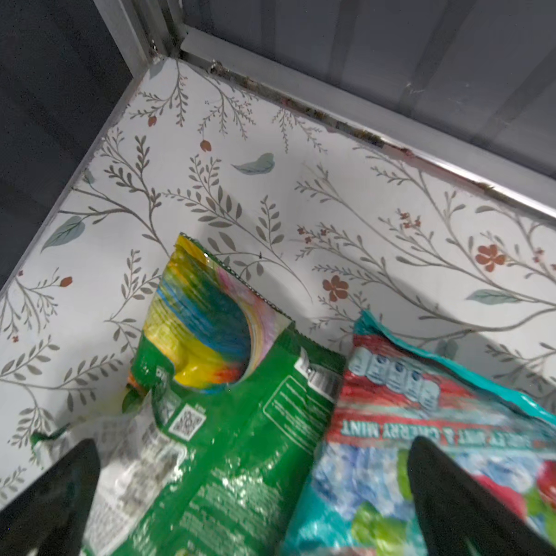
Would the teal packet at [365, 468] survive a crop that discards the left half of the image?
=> yes
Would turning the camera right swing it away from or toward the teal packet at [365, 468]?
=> toward
